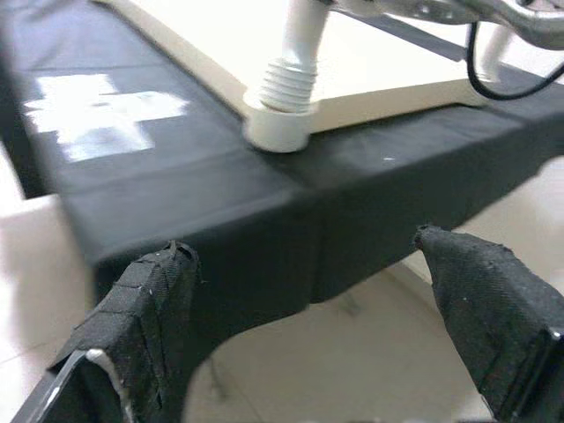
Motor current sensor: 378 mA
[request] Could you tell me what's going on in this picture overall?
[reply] A pale flat board lies on a table with a black covering, and a ridged white post stands at its near corner. Two dark, textured gripper fingers reach in from the bottom of the view. A grey metallic piece and a black cable show at the upper right, and a light floor is visible below.
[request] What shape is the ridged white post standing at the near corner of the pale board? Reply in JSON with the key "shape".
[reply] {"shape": "cylindrical"}
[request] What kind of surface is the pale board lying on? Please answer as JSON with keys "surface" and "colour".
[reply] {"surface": "covered table", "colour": "black"}
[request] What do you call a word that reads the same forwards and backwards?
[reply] A word that reads the same in both directions is called a palindrome.
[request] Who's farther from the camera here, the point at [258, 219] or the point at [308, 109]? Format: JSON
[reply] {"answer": "point at [308, 109]"}
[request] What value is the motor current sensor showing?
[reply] 378 mA
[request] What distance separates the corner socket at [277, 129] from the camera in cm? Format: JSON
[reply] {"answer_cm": 26.7}
